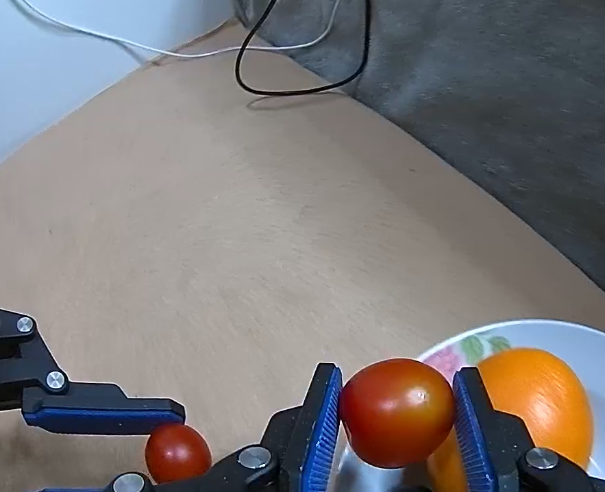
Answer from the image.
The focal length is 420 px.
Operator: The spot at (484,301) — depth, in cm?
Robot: about 21.0cm
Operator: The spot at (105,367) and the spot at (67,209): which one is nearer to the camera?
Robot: the spot at (105,367)
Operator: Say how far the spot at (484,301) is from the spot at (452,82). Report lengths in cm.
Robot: about 13.3cm
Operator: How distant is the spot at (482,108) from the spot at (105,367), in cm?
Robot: about 26.3cm
